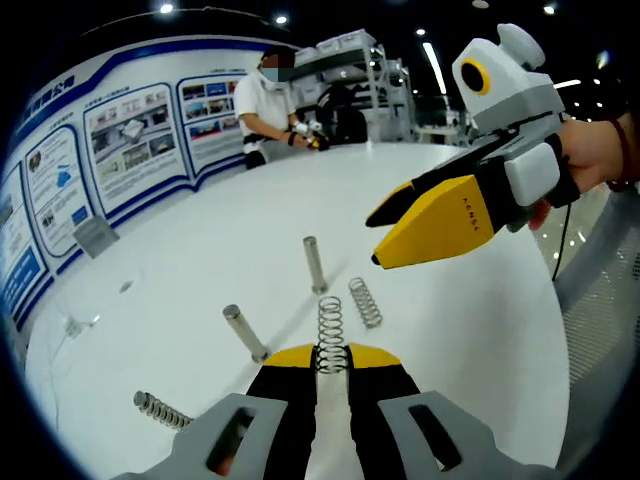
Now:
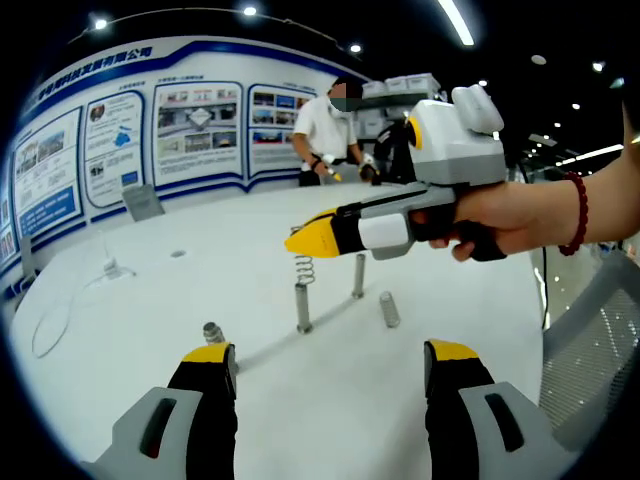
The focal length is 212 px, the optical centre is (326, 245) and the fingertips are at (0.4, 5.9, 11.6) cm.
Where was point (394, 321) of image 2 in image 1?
[373, 317]
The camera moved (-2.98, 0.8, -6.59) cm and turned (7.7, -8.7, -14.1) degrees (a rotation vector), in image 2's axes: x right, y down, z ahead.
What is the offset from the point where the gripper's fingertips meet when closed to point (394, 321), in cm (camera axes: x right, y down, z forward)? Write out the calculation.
In image 1: (373, 317)
Lens distortion: small
Corrected for the turn = (373, 317) rotated by (-7.7, 8.7, 14.1) degrees = (387, 369)
Shift in y = 369 - 321 = 48 px
Pixels from centre = 369 - 245 = 124 px
Depth = (focal length · move down - pixels from centre · move ahead) / shift = (212 · 0.8 - 124 · (-6.59)) / 48 = (169.6 - (-817.16)) / 48 = 986.76 / 48 = 20.6 cm
Right of the camera ≈ 7.2 cm
Down from the camera ≈ 8.0 cm
From the fingertips = (right, down, depth) - fingertips = (7.2, 8.0, 20.6) - (0.4, 5.9, 11.6) = (6.8, 2.1, 9.0) cm
Between the fingers? no
